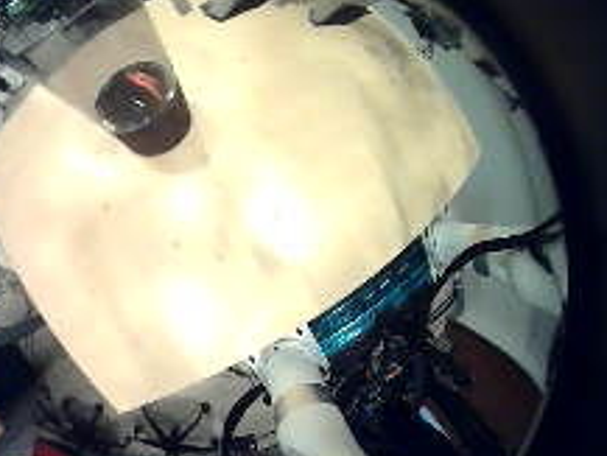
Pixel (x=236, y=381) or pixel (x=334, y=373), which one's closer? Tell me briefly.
Pixel (x=334, y=373) is nearer the lens.
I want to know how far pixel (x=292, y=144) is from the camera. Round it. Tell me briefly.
The camera is 35 cm from pixel (x=292, y=144).
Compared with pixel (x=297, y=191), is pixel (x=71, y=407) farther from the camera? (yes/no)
Yes.
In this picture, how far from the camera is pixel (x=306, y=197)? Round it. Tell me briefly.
Roughly 35 cm from the viewpoint.
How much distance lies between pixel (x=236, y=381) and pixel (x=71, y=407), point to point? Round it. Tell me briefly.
That's roughly 143 cm.
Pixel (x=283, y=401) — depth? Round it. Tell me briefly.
I'd estimate 26 cm.
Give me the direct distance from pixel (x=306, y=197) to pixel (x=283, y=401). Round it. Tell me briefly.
approx 31 cm
